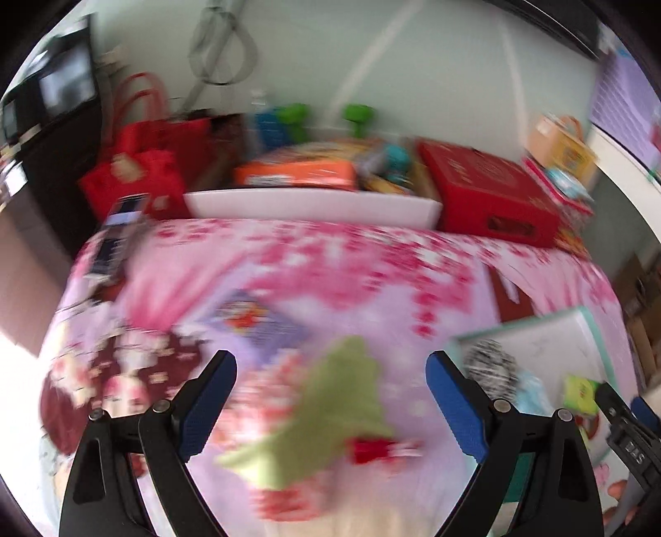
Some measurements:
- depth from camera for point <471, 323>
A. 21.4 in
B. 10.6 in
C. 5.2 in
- B
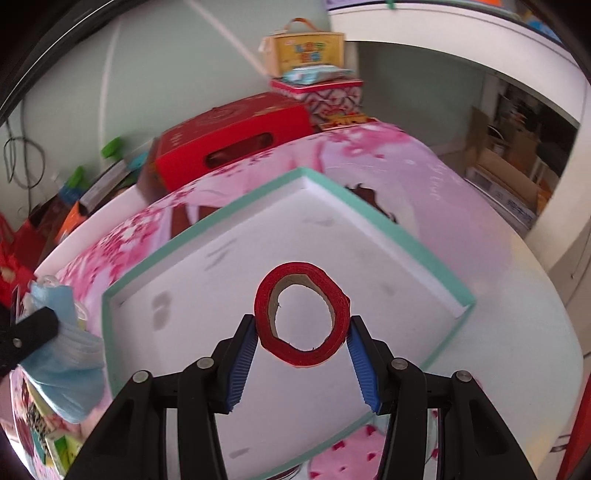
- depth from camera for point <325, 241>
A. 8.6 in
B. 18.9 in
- A
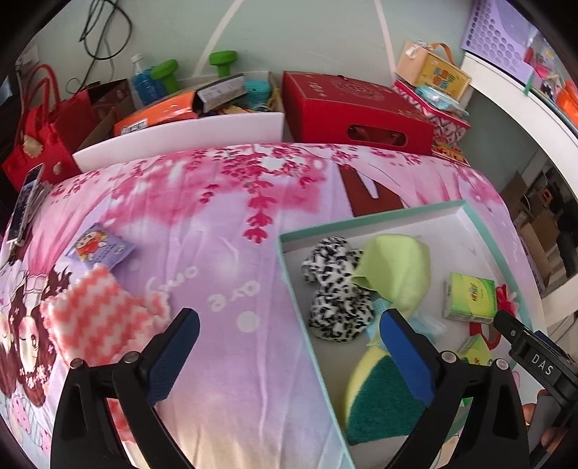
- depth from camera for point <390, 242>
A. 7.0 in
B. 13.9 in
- A
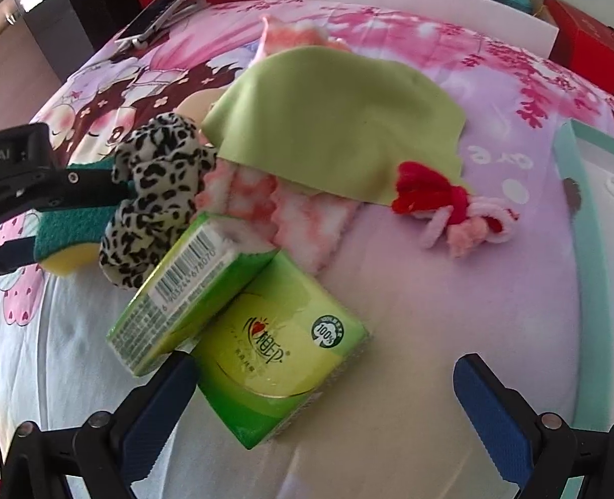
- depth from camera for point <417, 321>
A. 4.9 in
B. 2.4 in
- A
